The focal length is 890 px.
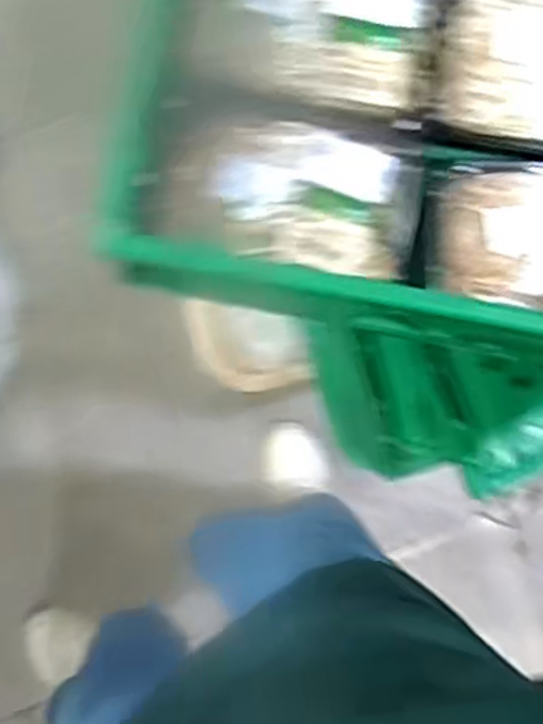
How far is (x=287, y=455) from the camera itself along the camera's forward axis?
1.329 meters

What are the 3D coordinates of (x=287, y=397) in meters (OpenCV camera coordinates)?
(0.025, 0.053, 1.316)

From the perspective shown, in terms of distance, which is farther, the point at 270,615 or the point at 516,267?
the point at 270,615

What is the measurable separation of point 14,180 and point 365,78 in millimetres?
826

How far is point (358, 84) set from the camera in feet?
2.083

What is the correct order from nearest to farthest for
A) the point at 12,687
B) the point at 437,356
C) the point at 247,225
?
the point at 247,225
the point at 437,356
the point at 12,687

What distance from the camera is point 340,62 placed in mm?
631

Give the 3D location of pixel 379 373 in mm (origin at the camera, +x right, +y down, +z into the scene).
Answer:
(91, 10, 745)

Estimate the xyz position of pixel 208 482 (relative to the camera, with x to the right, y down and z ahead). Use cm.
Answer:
(-9.4, 18.2, 133.3)

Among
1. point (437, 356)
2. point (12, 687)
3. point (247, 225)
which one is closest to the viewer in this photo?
point (247, 225)

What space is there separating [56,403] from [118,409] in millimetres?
98

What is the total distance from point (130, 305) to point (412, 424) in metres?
0.701

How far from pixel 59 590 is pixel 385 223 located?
3.113 ft

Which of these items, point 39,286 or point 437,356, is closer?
point 437,356

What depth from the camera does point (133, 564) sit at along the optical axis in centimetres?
135.2

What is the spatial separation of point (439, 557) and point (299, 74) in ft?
3.114

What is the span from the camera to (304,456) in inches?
52.69

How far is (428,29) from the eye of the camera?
2.082ft

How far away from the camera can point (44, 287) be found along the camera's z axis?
1.352 metres

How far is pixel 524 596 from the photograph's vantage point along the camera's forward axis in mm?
1422

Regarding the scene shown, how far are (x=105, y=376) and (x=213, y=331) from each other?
1.019 feet

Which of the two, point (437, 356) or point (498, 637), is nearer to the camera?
point (437, 356)

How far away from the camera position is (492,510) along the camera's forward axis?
1.429m
